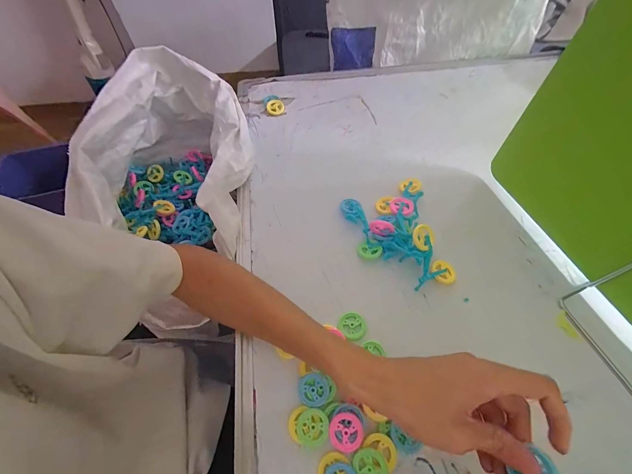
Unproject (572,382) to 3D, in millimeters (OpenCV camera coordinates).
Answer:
(253, 143, 292)

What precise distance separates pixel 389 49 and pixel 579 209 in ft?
1.47

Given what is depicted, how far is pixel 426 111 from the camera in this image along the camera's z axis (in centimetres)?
51.0

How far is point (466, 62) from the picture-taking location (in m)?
0.58

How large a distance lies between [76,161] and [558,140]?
574 mm

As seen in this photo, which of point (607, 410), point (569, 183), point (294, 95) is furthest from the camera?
point (294, 95)

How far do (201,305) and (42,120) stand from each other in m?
1.72

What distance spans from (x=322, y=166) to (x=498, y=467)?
0.39 m

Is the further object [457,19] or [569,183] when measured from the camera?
[457,19]

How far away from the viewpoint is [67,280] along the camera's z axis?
0.678 feet

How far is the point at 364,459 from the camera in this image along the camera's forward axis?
0.26 meters

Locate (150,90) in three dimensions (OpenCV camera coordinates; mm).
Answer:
(-233, -206, 417)

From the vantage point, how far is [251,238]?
0.38 m

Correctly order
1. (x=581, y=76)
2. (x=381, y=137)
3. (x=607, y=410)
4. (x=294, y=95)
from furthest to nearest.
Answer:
(x=294, y=95)
(x=381, y=137)
(x=581, y=76)
(x=607, y=410)

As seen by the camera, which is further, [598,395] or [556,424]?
[598,395]

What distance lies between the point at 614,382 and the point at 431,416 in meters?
0.23

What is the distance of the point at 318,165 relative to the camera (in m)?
0.46

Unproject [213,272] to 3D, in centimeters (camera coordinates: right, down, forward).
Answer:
(-10.5, 3.6, 30.4)

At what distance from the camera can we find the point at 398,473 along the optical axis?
10.02 inches

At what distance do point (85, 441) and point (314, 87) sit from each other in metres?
0.58

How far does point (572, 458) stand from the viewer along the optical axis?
26.7cm

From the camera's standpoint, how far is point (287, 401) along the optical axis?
283 mm
